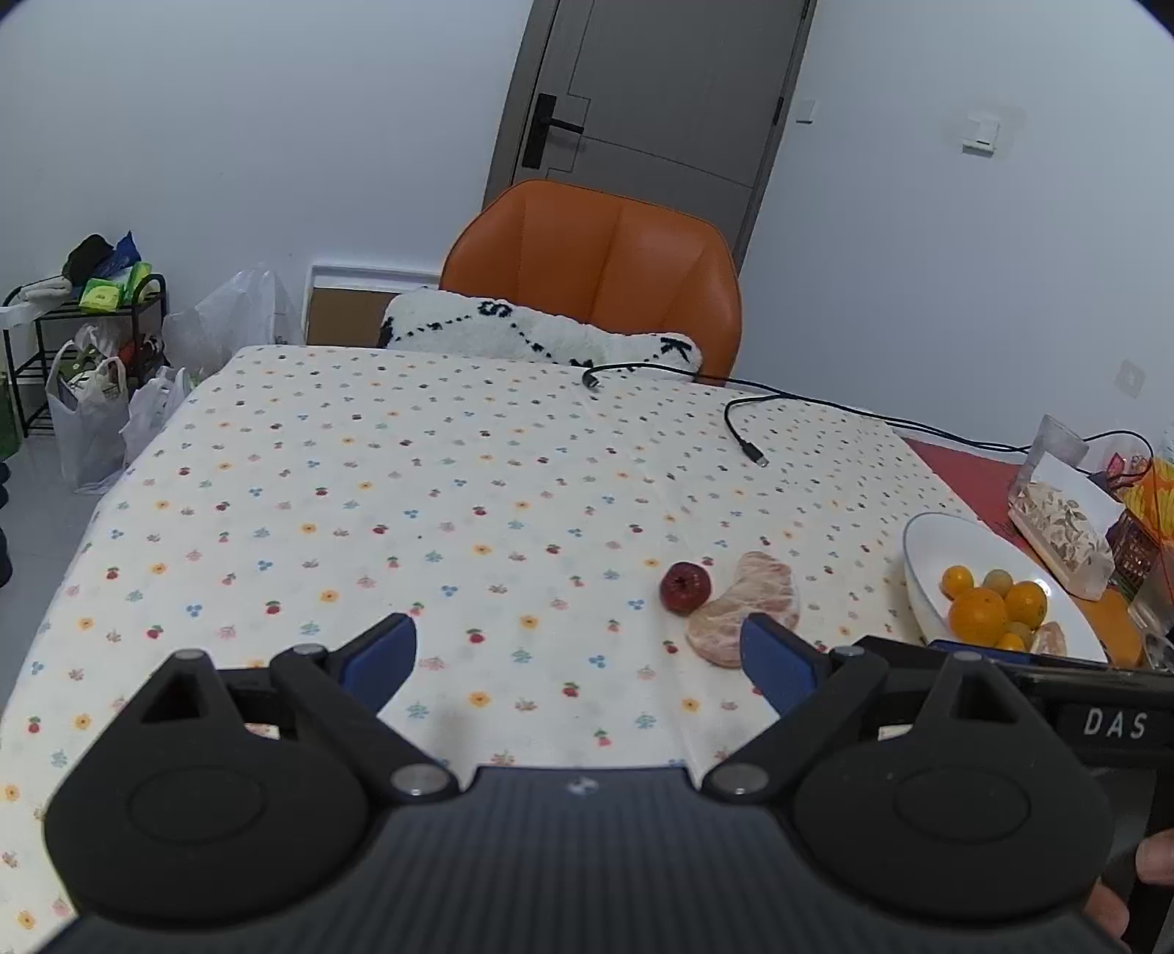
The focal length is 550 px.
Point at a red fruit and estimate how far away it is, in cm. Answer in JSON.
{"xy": [685, 586], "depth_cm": 25.5}
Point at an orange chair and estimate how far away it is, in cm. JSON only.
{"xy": [594, 264], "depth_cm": 85.1}
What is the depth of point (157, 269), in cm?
122.7
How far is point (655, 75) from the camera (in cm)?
129.4
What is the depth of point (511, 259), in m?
0.813
